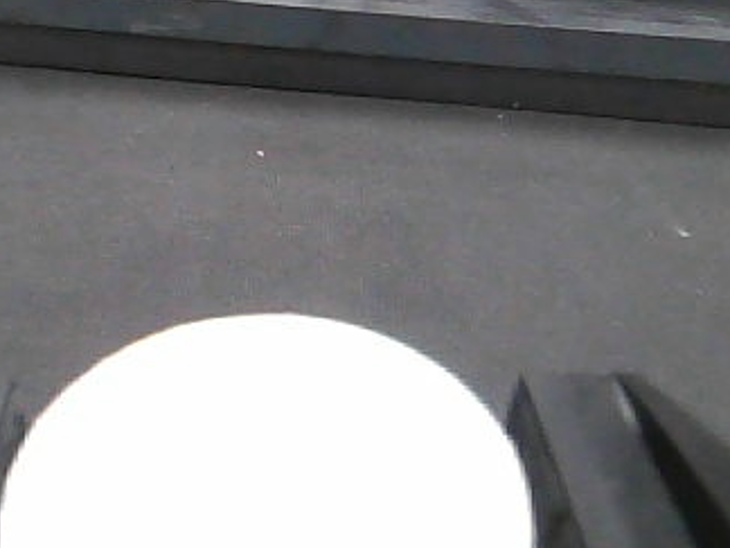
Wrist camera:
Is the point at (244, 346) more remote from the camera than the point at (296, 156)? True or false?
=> false
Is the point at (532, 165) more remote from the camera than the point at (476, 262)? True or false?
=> true
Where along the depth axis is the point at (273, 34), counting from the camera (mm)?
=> about 889mm
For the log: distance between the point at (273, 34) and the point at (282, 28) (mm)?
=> about 9mm
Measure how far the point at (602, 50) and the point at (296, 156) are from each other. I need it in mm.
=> about 265mm
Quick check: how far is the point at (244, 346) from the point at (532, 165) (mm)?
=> about 753mm
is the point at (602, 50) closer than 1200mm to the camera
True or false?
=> true
